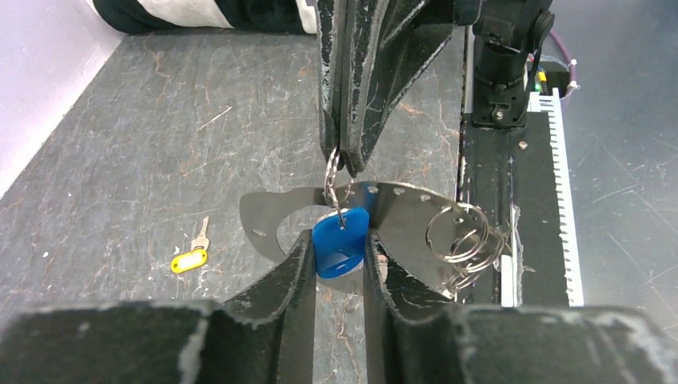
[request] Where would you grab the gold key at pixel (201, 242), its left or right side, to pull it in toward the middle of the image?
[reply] right
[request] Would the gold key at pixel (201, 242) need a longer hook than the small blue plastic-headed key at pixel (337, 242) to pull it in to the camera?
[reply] yes
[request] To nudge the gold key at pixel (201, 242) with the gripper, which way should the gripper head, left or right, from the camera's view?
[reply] left
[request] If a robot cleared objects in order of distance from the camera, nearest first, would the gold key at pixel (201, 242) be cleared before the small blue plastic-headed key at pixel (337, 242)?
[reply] no
